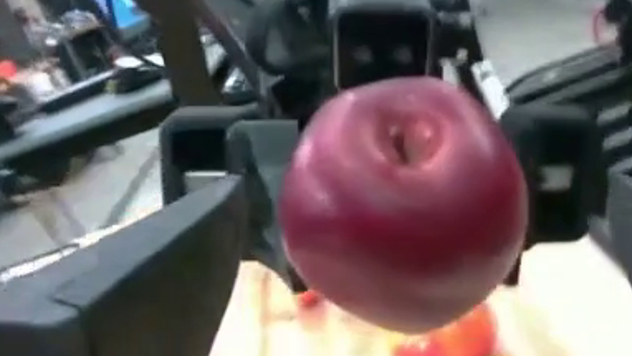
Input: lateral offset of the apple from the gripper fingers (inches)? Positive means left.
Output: +0.2
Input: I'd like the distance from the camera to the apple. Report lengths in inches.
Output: 5.0
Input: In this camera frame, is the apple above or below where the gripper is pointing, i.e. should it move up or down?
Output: down
